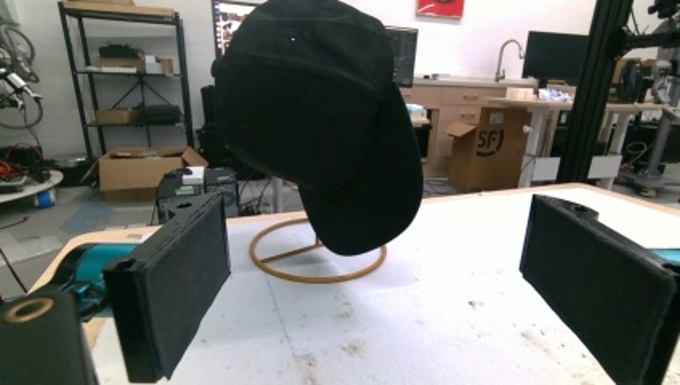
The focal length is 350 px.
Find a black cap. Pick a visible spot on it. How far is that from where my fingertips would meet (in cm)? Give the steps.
Where the fingertips would meet: pixel (369, 215), depth: about 11.4 cm
Black cap: pixel (321, 121), depth: about 28.4 cm
Forward = object depth - fingertip depth = 28.4 - 11.4 = 17.0 cm
Right of the fingertips: about -2.5 cm
Down from the fingertips: about -6.6 cm
Straight-line distance = sqrt(forward^2 + right^2 + down^2) = sqrt(17.0^2 + (-2.5)^2 + (-6.6)^2) = 18.4 cm
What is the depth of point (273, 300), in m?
0.316
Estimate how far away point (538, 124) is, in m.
2.241
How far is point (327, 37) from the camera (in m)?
0.276
